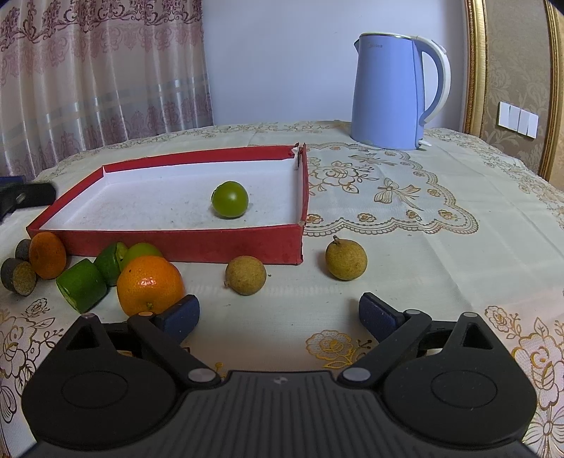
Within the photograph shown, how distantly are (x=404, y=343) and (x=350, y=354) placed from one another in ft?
0.223

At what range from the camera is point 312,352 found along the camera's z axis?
0.130m

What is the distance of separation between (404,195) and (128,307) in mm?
288

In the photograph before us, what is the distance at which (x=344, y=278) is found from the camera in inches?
6.75

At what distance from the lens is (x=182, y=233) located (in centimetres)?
17.5

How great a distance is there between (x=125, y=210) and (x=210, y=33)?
1.244 m

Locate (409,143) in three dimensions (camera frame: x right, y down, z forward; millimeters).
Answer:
(244, -171, 432)

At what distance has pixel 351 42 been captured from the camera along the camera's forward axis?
82.2 cm

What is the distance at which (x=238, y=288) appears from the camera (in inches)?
6.40

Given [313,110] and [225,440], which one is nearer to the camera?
[225,440]

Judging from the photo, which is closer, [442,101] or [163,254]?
[163,254]

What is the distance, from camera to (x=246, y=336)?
0.141m

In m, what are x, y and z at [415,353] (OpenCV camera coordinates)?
(0.043, 0.038, 0.070)

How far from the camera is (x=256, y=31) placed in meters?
0.942

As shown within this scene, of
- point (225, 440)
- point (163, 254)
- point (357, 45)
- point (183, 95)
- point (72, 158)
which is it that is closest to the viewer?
point (225, 440)

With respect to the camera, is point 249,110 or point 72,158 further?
point 249,110

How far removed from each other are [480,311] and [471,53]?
90.5cm

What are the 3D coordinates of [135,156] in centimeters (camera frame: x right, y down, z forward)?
(-30.7, -16.5, 48.5)

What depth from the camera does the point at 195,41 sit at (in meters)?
1.043

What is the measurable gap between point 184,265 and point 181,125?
1.234 meters

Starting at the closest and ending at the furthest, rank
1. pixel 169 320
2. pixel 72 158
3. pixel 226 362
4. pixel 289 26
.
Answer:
pixel 169 320 → pixel 226 362 → pixel 72 158 → pixel 289 26

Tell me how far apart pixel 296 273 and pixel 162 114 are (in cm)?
123.3

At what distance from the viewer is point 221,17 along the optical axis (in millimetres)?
945
